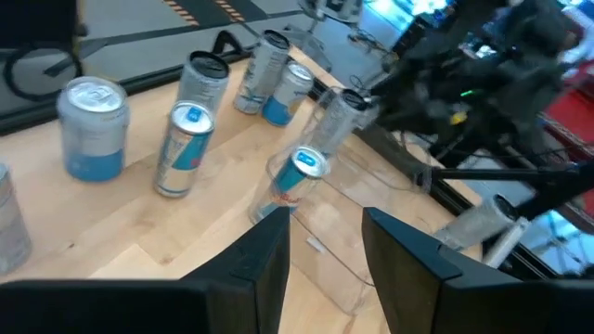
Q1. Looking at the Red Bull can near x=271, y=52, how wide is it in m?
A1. 0.062 metres

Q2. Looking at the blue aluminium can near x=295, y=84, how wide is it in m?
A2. 0.053 metres

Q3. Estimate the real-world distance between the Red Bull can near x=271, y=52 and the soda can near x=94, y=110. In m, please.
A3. My estimate is 0.297 metres.

